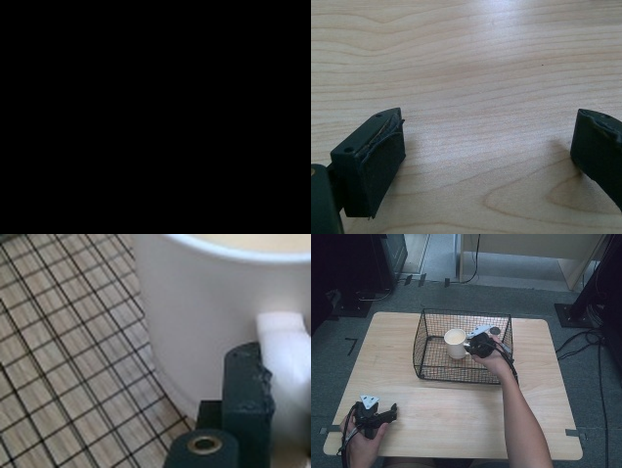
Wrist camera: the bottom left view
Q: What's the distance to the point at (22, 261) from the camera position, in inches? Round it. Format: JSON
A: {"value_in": 9}
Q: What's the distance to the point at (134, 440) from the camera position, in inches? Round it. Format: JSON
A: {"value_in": 7}
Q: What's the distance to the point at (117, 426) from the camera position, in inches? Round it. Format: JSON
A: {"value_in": 7}
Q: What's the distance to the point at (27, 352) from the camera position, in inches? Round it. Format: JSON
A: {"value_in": 8}
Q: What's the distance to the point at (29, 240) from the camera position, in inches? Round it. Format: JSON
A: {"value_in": 9}
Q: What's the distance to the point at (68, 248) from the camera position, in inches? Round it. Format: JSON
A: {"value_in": 9}
